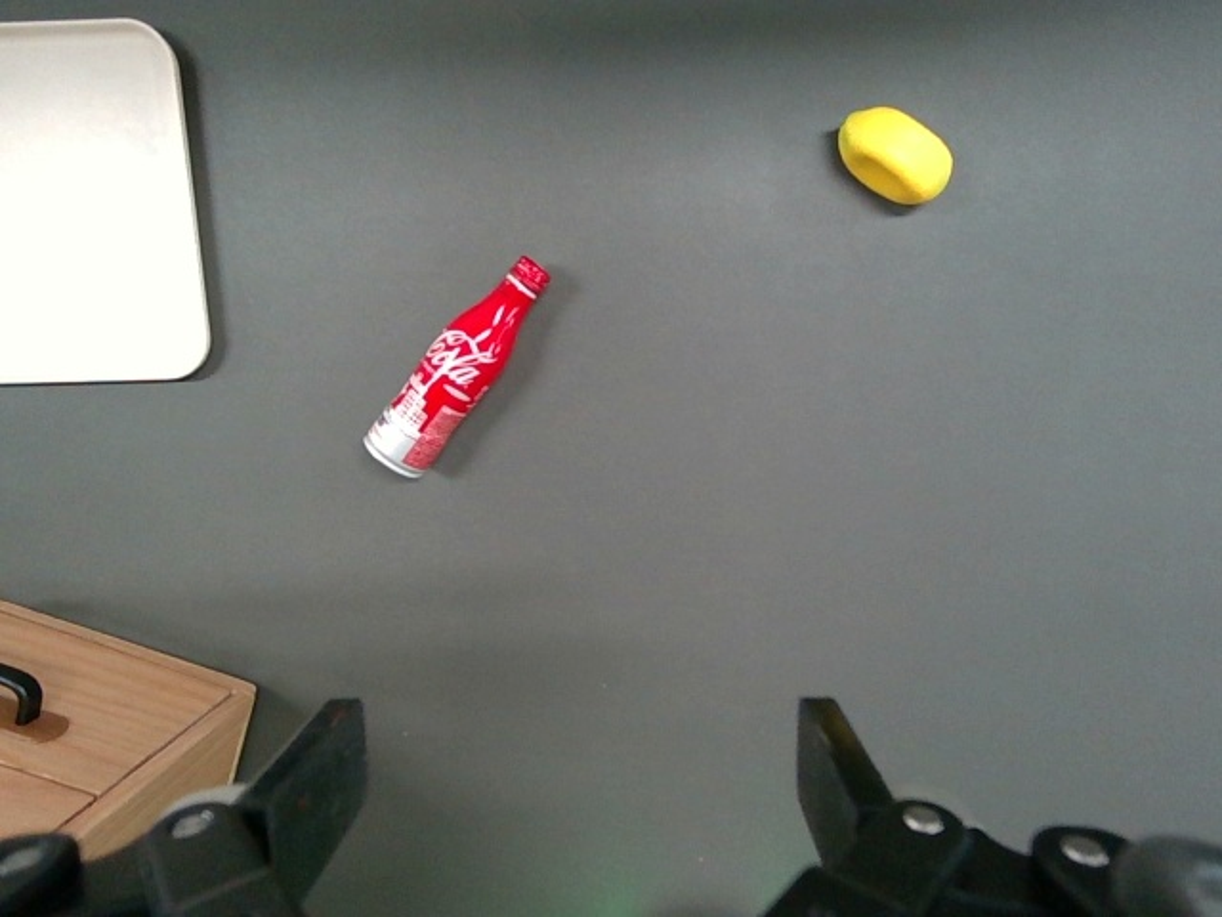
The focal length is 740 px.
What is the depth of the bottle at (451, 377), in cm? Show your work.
Physical span: about 18.9 cm
Edge pixels: (386, 464), (537, 265)
Span in pixels = sqrt((537 - 386)^2 + (464 - 265)^2) = 250 px
Depth = focal length * physical span / span in pixels = 740 * 18.9 / 250 = 55.9 cm
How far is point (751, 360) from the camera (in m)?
0.58
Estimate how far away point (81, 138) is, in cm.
56.3
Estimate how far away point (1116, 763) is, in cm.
62.5
